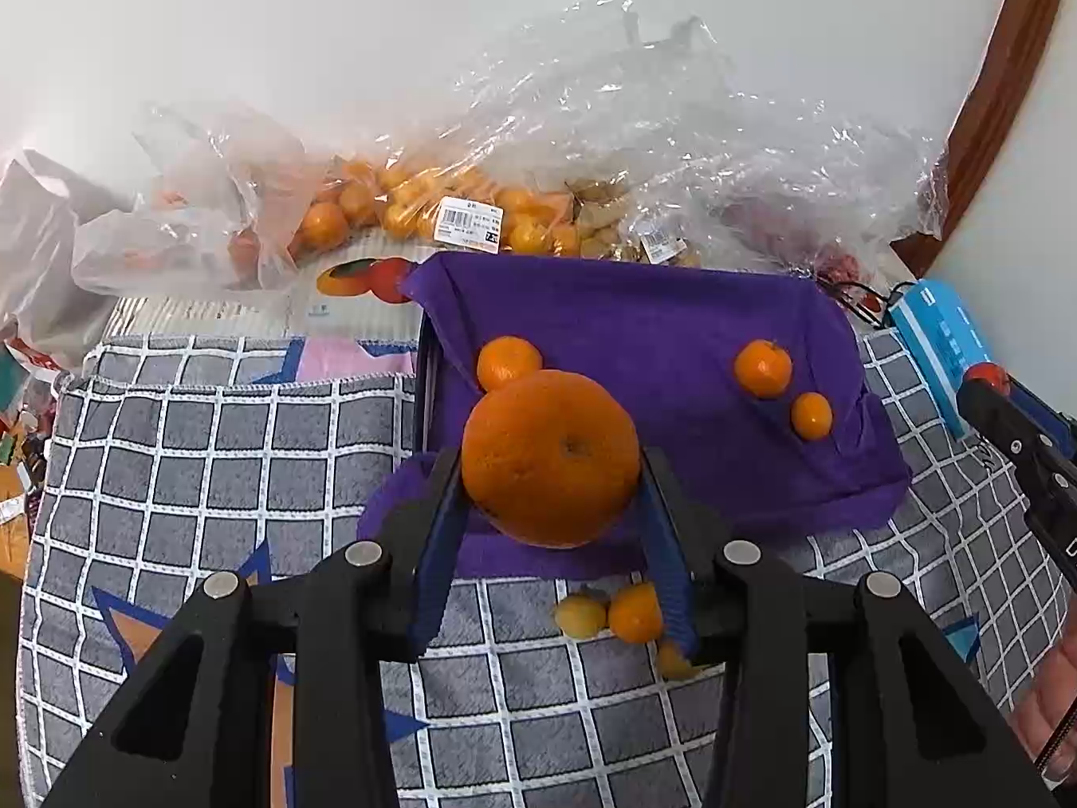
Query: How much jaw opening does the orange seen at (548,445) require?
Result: 4.0 cm.
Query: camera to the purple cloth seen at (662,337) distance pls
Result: 36.0 cm.
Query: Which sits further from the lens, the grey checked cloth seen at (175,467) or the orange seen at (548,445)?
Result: The grey checked cloth.
